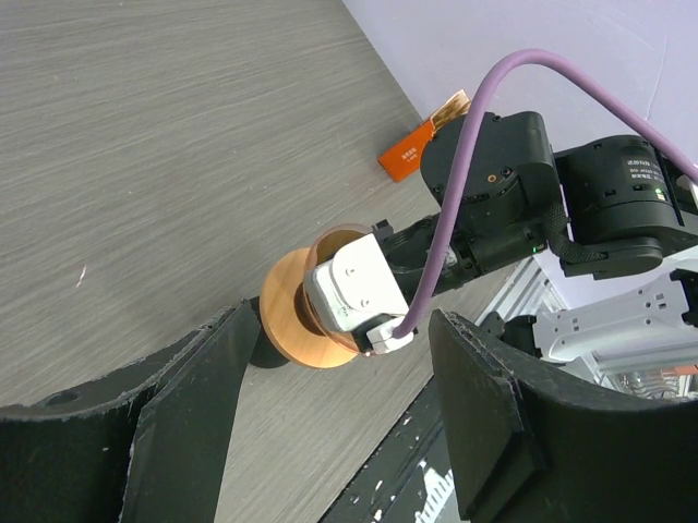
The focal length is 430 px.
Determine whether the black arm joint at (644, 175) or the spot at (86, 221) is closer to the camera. Closer: the black arm joint at (644, 175)
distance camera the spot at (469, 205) Maybe 9.3 in.
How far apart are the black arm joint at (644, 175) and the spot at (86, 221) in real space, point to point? About 19.9 in apart.
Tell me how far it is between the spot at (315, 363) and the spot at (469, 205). roughly 8.8 in
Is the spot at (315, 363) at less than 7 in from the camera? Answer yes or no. no
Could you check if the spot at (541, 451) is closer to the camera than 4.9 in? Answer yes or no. yes
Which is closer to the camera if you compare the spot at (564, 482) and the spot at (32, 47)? The spot at (564, 482), by the look of it.
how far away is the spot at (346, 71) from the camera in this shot I'd say 30.9 in.
